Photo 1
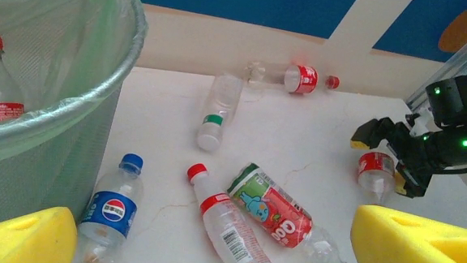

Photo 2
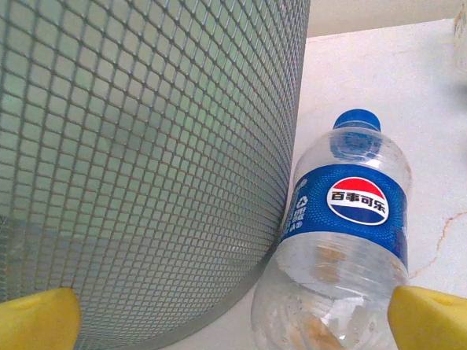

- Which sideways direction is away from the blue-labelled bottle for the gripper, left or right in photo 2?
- Left.
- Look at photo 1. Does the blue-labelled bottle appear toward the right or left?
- Left.
